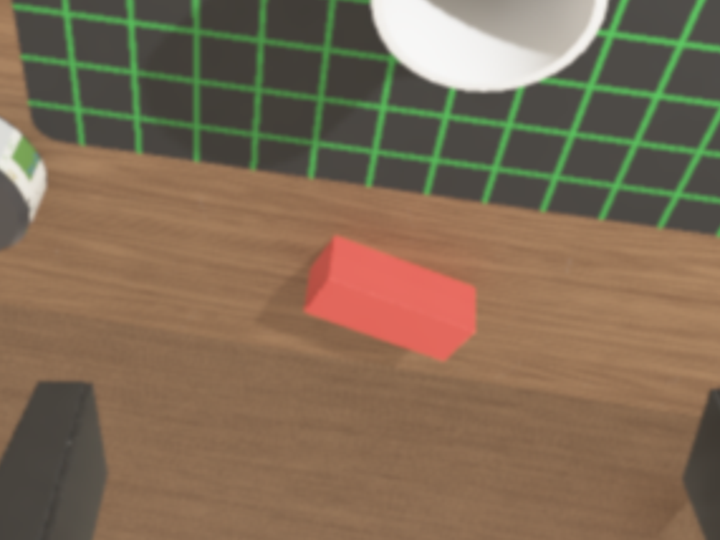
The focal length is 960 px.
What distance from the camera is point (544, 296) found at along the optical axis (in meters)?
0.535

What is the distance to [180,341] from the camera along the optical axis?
7.412ft

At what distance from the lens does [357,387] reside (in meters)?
2.343

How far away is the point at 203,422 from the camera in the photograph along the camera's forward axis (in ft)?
8.343

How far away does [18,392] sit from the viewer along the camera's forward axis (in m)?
2.510

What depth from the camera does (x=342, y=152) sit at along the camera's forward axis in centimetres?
46.1

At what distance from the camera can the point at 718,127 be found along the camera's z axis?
16.94 inches

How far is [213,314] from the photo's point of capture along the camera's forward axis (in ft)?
1.887

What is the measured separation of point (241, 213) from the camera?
0.502 metres
